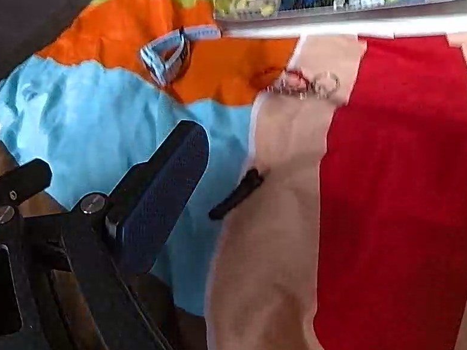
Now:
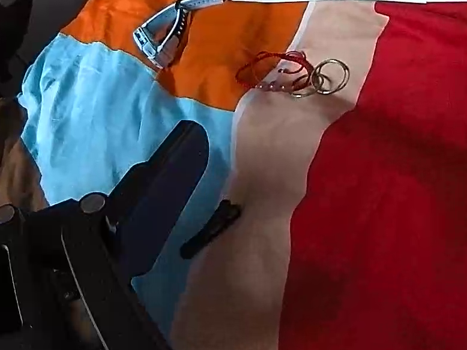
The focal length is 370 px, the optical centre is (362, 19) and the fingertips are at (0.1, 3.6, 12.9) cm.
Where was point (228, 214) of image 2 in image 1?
[253, 181]
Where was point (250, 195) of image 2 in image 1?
[272, 164]
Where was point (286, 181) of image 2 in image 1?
[306, 147]
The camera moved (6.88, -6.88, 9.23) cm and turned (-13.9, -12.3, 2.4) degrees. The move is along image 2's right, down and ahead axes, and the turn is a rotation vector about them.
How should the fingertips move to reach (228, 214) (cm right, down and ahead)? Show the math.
In image 1: (253, 181)
Lens distortion: too large to triangulate
Estimated depth: about 20.9 cm
Right of the camera: about -8.9 cm
Down from the camera: about 13.0 cm
From the fingertips = (right, down, depth) - fingertips = (-8.9, 13.0, 20.9) - (0.1, 3.6, 12.9) = (-9.0, 9.4, 8.0) cm
Would the fingertips close on that exact spot? no
